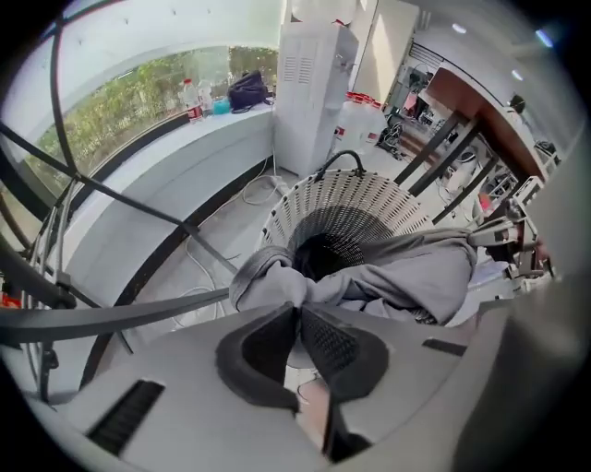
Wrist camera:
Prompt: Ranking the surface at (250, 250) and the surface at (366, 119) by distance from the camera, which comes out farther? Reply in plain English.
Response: Of the surface at (250, 250) and the surface at (366, 119), the more distant from the viewpoint is the surface at (366, 119).

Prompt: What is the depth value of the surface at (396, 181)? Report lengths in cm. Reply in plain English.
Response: The camera depth at the surface at (396, 181) is 76.5cm.

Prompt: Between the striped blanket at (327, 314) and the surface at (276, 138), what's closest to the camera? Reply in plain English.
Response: I don't see any striped blanket in this image.

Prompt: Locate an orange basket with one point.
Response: I can't tell, because I don't see any orange basket.

